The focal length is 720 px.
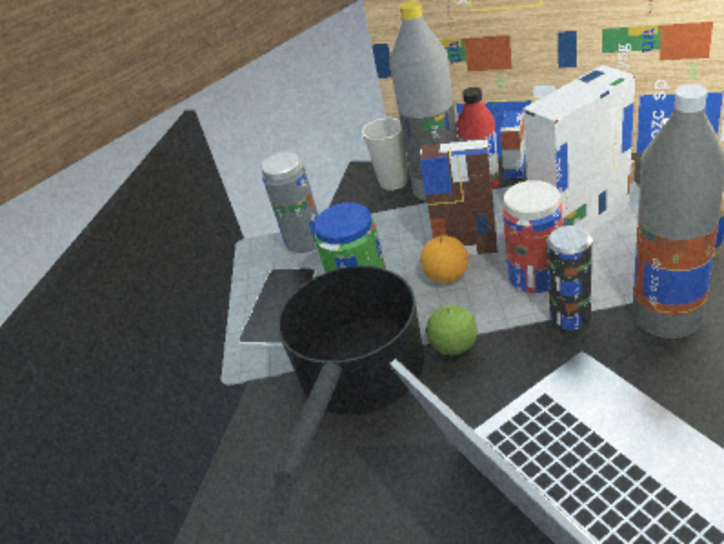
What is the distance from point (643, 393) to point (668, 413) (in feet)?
0.12

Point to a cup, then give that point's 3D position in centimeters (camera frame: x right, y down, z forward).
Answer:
[386, 151], at (4.1, -19.7, 118.5)

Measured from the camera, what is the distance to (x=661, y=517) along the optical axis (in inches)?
26.76

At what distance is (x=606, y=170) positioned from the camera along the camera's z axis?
1.00 m

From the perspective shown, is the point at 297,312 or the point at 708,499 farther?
the point at 297,312

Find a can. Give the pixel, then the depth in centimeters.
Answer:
(570, 277), 84.5 centimeters

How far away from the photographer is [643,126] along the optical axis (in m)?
1.47

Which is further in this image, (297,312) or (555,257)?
(297,312)

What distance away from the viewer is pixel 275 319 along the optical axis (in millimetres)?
1026

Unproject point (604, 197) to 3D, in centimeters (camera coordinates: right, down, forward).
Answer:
(35.4, -10.9, 102.5)

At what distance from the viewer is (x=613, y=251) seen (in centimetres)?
100.3

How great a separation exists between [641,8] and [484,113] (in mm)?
466

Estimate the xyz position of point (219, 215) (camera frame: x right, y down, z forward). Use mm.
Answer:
(-281, -111, 1453)

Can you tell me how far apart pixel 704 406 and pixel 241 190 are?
2.21 meters

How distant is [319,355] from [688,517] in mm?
487

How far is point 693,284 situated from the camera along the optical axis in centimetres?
80.5

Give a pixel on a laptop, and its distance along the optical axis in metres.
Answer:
[628, 495], 0.705 metres

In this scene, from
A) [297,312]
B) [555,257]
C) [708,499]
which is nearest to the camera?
[708,499]

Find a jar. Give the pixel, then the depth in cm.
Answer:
(530, 231), 89.8 cm

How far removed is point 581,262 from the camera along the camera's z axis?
2.729 feet

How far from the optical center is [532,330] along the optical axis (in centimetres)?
92.3
